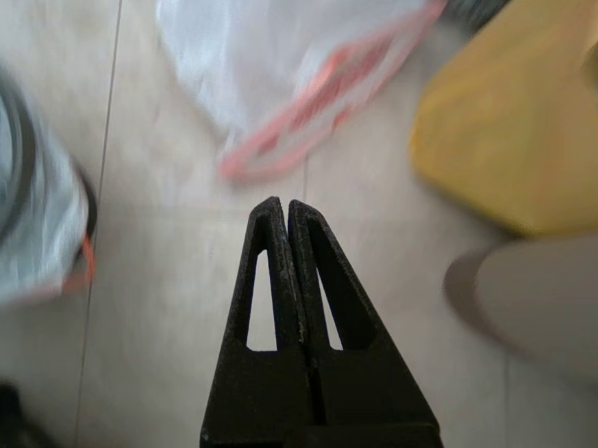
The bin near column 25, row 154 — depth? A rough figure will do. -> approximately 38 cm
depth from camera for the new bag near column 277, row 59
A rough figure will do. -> approximately 59 cm
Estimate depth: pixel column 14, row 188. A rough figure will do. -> approximately 37 cm
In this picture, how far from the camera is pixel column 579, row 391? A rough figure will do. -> approximately 70 cm
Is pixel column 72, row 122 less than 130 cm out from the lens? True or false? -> true
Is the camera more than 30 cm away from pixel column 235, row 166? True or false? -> true
